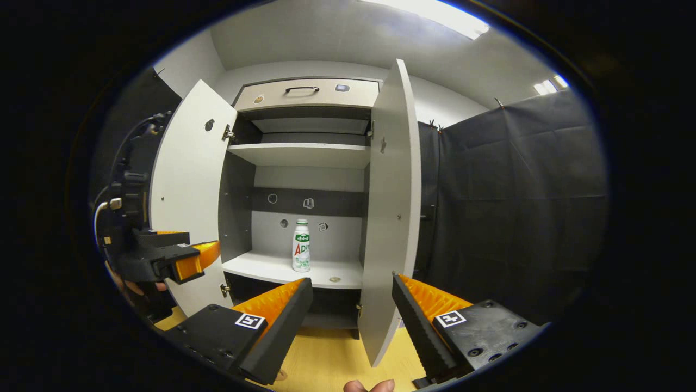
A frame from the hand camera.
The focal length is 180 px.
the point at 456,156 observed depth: 1009 millimeters
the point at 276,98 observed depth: 436 millimeters
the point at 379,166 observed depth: 370 millimeters
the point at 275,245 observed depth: 709 millimeters
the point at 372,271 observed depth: 365 millimeters
